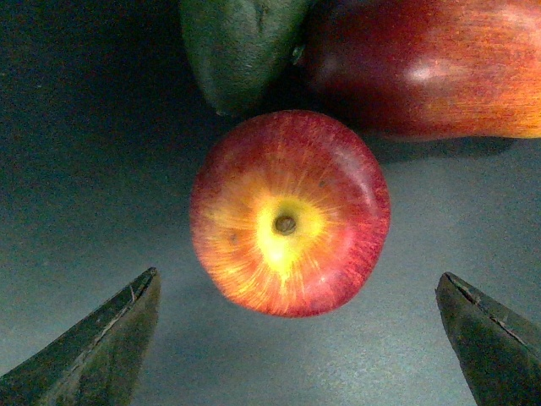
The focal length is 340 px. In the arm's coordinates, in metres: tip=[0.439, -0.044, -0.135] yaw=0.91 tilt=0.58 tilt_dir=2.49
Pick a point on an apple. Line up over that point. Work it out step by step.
Apple: pixel (289, 214)
Where the gripper would land: (294, 276)
Error right in the image ≈ -0.002 m
Error up in the image ≈ 0.021 m
Image right, in the arm's axes = (cos(yaw), sin(yaw)) = (cos(0.91), sin(0.91)) = (0.614, 0.790)
Image up, in the arm's axes = (-sin(yaw), cos(yaw)) = (-0.790, 0.614)
Move = error right * image right + error up * image up = -0.002 * (0.614, 0.790) + 0.021 * (-0.790, 0.614) = (-0.018, 0.011) m
Goal = tip + move = (0.439, -0.044) + (-0.018, 0.011) = (0.421, -0.033) m
Distance to move = sqrt((-0.018)^2 + 0.011^2) = 0.021 m
Lined up before the move (within 0.02 m)? 0.021 >= 0.02, so no
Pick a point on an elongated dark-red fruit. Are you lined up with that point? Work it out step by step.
Elongated dark-red fruit: pixel (431, 68)
Where the gripper would land: (294, 276)
Error right in the image ≈ 0.045 m
Error up in the image ≈ 0.072 m
Image right, in the arm's axes = (cos(yaw), sin(yaw)) = (cos(0.91), sin(0.91)) = (0.614, 0.790)
Image up, in the arm's axes = (-sin(yaw), cos(yaw)) = (-0.790, 0.614)
Move = error right * image right + error up * image up = 0.045 * (0.614, 0.790) + 0.072 * (-0.790, 0.614) = (-0.029, 0.080) m
Goal = tip + move = (0.439, -0.044) + (-0.029, 0.080) = (0.410, 0.036) m
Distance to move = sqrt((-0.029)^2 + 0.080^2) = 0.085 m
Lined up (within 0.02 m)? 0.085 >= 0.02, so no
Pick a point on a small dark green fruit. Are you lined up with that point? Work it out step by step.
Small dark green fruit: pixel (241, 51)
Where the gripper would land: (294, 276)
Error right in the image ≈ -0.021 m
Error up in the image ≈ 0.082 m
Image right, in the arm's axes = (cos(yaw), sin(yaw)) = (cos(0.91), sin(0.91)) = (0.614, 0.790)
Image up, in the arm's axes = (-sin(yaw), cos(yaw)) = (-0.790, 0.614)
Move = error right * image right + error up * image up = -0.021 * (0.614, 0.790) + 0.082 * (-0.790, 0.614) = (-0.078, 0.034) m
Goal = tip + move = (0.439, -0.044) + (-0.078, 0.034) = (0.361, -0.010) m
Distance to move = sqrt((-0.078)^2 + 0.034^2) = 0.085 m
Lined up (within 0.02 m)? 0.085 >= 0.02, so no
